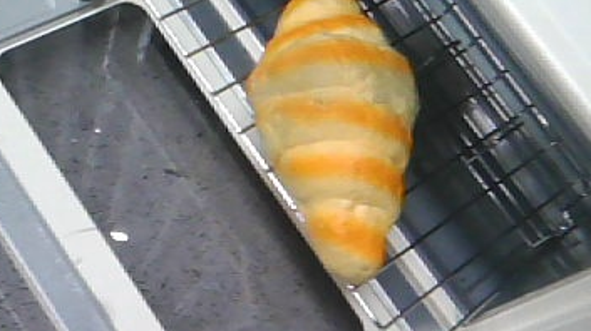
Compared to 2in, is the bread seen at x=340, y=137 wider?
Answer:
yes
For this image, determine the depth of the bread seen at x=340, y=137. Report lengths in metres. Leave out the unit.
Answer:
0.356
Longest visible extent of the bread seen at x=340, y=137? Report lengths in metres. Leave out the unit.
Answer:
0.119
